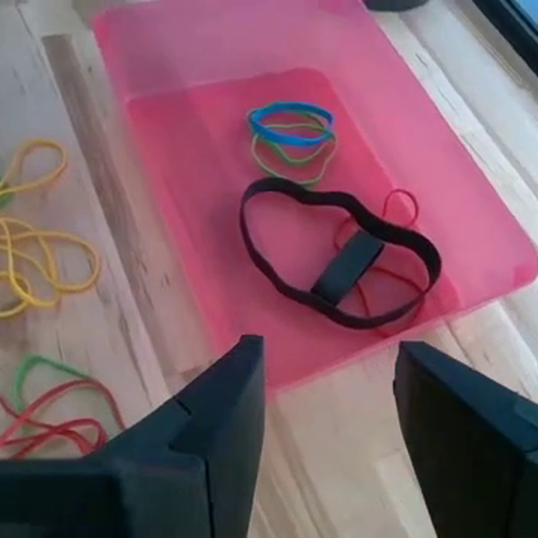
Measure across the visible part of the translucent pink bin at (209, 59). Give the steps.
Real span: about 18.9 cm
Edge pixels: (161, 214), (430, 100)
Apparent span = sqrt((430 - 161)^2 + (214 - 100)^2) = 292 px
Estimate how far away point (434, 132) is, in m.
0.32
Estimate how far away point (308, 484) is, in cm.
25.3
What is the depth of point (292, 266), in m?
0.31
